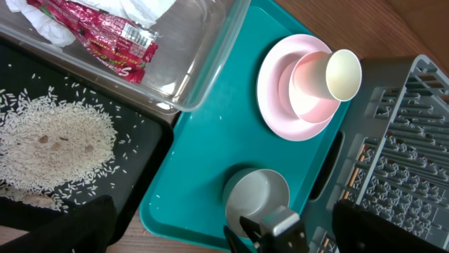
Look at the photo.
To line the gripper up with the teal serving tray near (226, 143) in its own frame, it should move 2 millimetres right and 121 millimetres down.
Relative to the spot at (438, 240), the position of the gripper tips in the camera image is higher.
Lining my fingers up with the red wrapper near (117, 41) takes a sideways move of 122 millimetres left.
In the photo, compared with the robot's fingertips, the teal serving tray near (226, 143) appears higher.
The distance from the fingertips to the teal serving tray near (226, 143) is 290 millimetres.
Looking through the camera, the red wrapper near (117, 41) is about 257 millimetres away.
